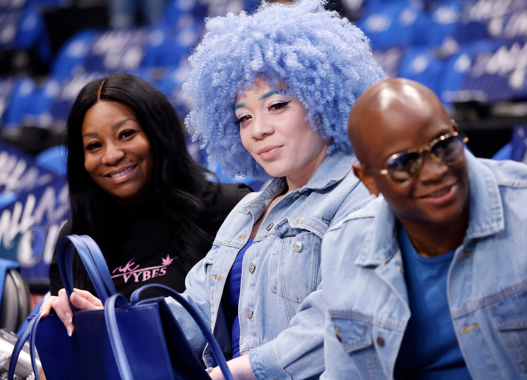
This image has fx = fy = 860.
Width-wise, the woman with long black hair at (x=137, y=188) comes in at 0.44 m.
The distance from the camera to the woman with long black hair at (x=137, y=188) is 1.80 m.
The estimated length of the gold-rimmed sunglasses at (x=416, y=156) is 0.12 m.
